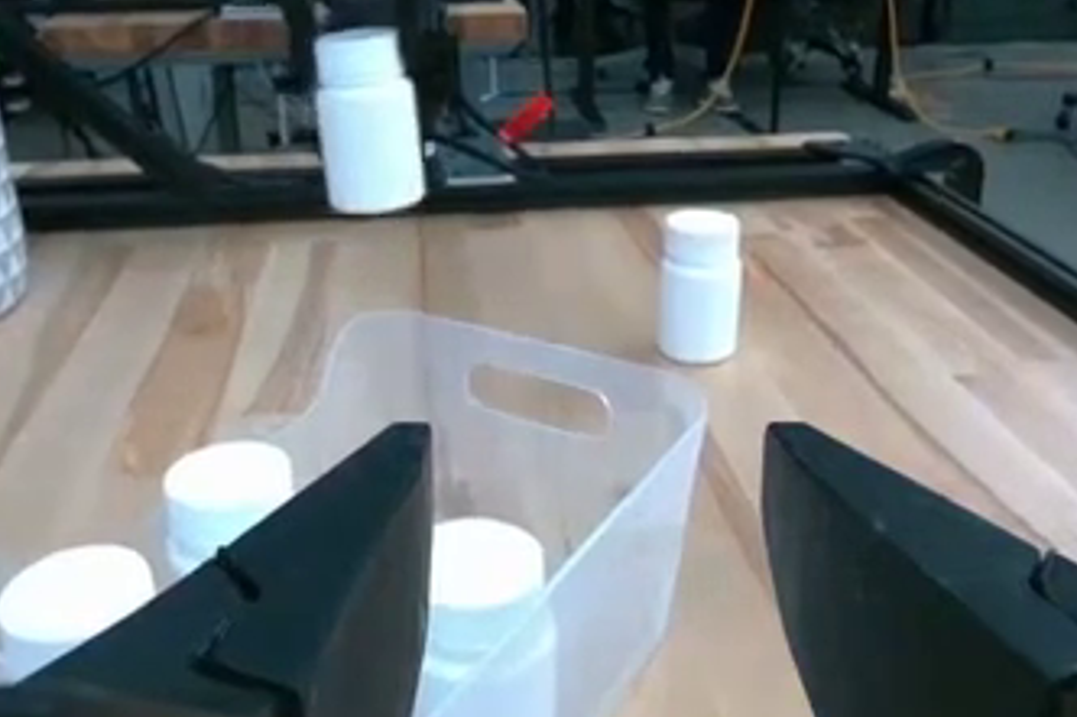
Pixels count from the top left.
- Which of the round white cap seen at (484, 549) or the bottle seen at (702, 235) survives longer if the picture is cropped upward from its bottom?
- the bottle
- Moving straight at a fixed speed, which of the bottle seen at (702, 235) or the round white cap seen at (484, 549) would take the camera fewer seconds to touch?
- the round white cap
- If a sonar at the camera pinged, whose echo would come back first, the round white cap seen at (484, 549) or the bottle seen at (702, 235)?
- the round white cap
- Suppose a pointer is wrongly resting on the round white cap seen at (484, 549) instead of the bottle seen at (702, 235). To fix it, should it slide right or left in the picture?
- right
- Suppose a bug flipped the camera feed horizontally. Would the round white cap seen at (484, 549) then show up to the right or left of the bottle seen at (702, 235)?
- right
